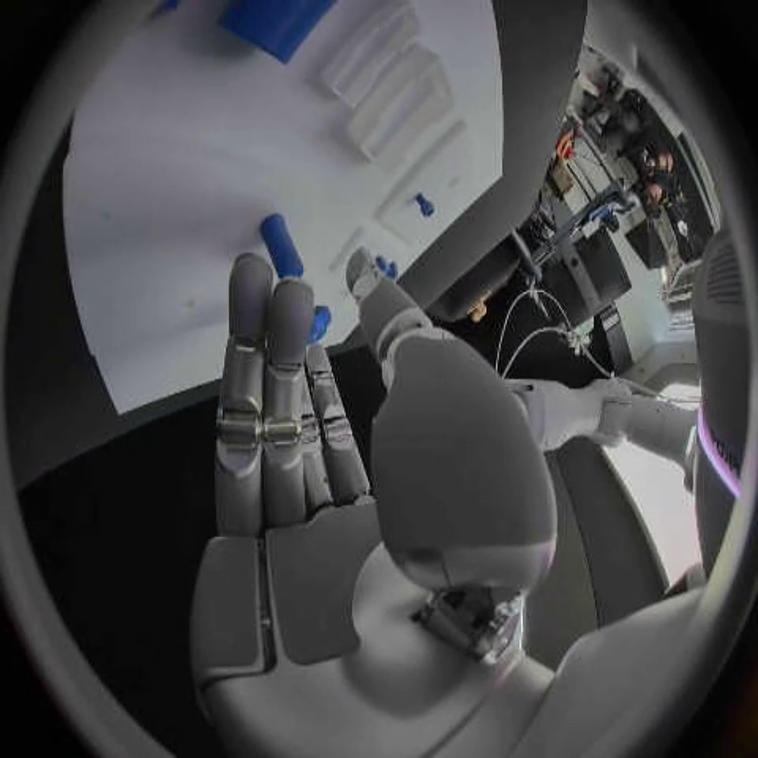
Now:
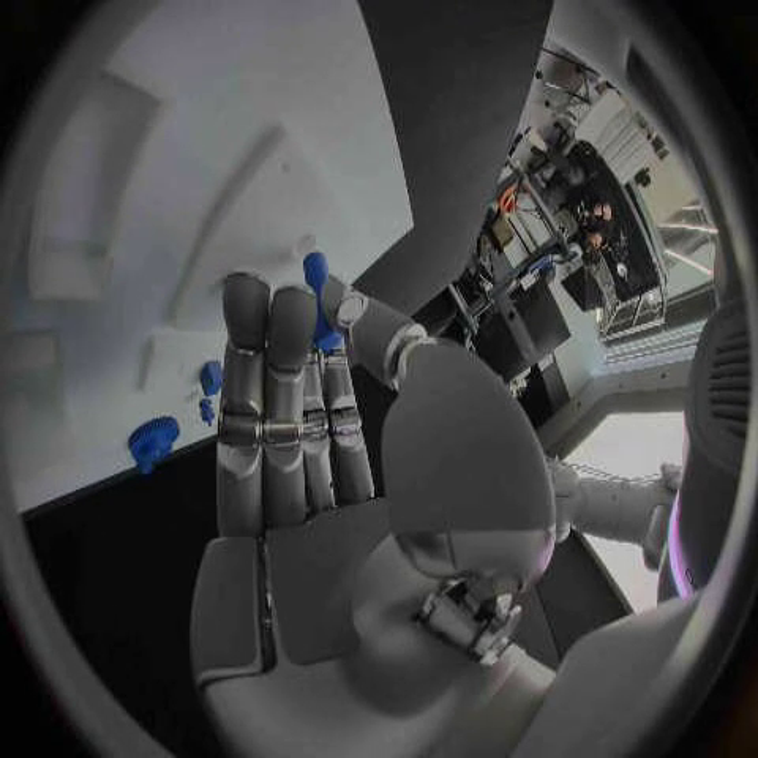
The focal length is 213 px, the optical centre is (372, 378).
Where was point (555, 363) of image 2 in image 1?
[619, 324]
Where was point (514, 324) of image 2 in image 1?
[576, 272]
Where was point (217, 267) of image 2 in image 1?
[413, 188]
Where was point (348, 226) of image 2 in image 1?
[470, 175]
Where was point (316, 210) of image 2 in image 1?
[461, 165]
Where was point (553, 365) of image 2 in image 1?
[617, 325]
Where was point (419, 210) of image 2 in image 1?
[505, 166]
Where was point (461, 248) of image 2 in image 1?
[529, 194]
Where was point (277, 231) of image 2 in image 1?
[443, 173]
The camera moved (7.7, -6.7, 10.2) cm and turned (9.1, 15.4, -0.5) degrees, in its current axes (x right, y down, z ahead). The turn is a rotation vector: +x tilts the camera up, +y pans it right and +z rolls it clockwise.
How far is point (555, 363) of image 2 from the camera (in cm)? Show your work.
In image 1: (619, 324)
Lens distortion: too large to triangulate
Estimated depth ~ 267.8 cm
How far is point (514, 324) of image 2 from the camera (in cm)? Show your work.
In image 1: (576, 272)
Lens distortion: too large to triangulate
Estimated depth ~ 94.5 cm
